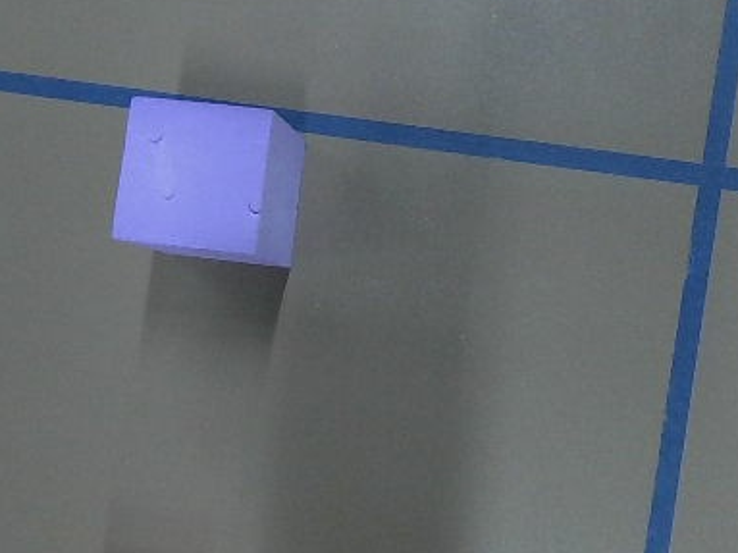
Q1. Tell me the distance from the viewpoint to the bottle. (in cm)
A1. I can't tell, because I don't see any bottle.

